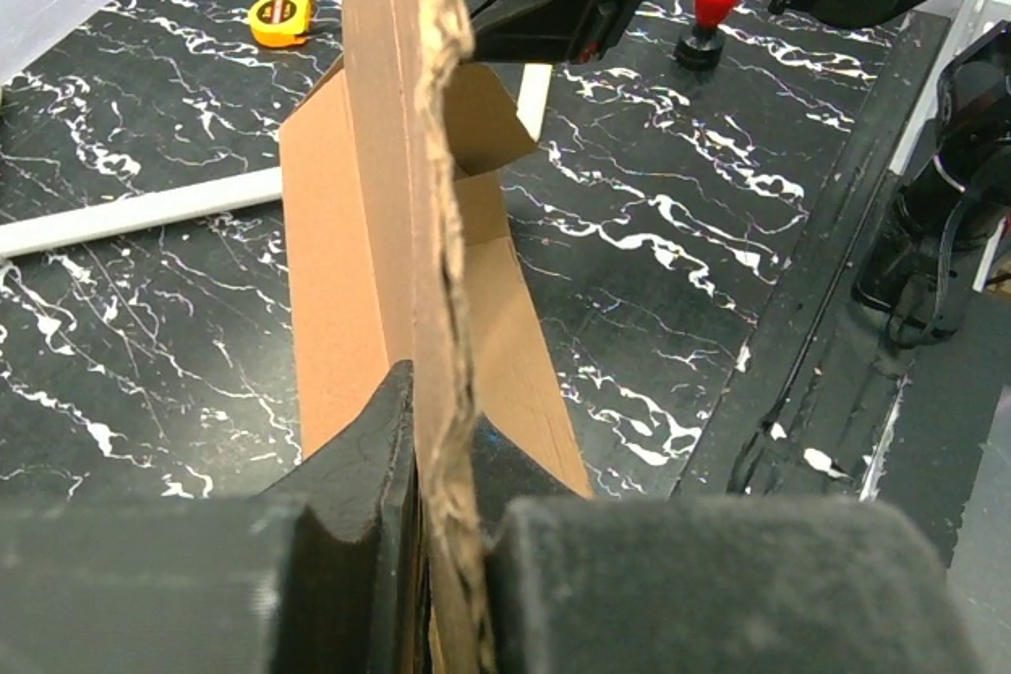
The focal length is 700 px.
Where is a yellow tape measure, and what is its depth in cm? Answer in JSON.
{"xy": [281, 18], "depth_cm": 67.6}
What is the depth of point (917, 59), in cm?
63.0
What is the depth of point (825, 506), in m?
0.034
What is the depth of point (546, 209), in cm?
56.3
